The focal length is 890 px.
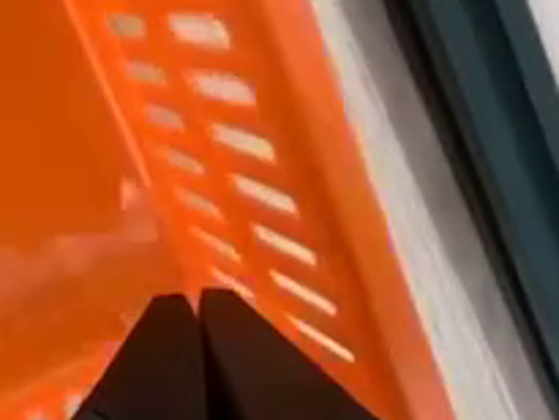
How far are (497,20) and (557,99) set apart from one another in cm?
2.1

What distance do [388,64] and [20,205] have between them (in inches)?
2.72

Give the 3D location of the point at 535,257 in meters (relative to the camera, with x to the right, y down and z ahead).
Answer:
(0.048, 0.009, 0.185)

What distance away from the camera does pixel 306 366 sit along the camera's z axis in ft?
0.276

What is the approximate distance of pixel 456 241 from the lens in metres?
0.169

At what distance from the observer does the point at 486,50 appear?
0.570 feet

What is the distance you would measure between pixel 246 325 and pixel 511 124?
0.100 meters

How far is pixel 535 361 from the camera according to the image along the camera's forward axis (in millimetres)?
189

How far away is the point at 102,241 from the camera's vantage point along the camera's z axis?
16.1cm

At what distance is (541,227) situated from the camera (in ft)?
0.607

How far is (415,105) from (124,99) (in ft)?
0.168

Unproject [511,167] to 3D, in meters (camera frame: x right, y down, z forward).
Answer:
(0.043, -0.008, 0.179)

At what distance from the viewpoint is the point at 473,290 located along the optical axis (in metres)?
0.172

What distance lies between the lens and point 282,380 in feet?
0.266

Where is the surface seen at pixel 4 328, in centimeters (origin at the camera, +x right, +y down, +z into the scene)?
(-5.1, 2.2, 15.8)

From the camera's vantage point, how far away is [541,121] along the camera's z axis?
0.596 feet
